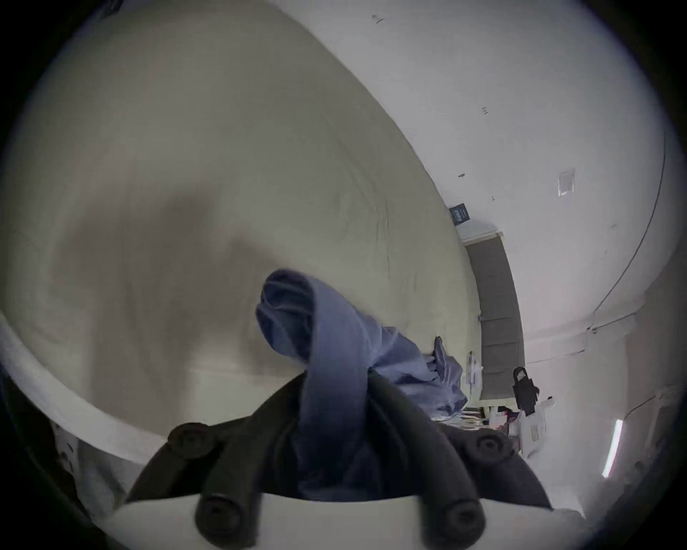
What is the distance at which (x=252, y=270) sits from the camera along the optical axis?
15.2 centimetres

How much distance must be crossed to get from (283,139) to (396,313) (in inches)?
11.59

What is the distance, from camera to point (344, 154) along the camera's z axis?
300 millimetres

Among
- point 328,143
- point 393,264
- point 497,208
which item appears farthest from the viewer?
point 497,208

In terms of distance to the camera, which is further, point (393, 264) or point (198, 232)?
point (393, 264)

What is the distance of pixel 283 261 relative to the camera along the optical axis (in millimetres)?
176

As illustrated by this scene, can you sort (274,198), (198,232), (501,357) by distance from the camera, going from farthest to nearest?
1. (501,357)
2. (274,198)
3. (198,232)

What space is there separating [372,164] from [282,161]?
0.802 ft

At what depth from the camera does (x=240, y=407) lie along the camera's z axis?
117 millimetres

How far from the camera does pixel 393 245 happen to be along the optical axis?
35.2 cm

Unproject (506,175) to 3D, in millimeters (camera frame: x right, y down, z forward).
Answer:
(996, -616, 881)

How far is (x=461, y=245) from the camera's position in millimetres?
1259

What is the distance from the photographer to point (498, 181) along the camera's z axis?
0.94 m

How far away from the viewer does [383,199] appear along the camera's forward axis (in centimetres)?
37.2

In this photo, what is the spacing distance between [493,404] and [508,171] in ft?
4.46

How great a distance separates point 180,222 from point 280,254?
0.09 metres

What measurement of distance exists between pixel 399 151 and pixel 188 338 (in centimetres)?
76.3

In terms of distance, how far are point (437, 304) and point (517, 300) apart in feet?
3.17

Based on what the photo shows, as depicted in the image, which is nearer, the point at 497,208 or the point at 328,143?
the point at 328,143

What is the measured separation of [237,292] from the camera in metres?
0.14

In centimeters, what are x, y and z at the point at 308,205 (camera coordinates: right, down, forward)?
(-3.9, -7.9, 21.6)

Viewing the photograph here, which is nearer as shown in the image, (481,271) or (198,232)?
(198,232)

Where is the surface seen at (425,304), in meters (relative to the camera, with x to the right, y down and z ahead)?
(0.176, 0.061, 0.417)
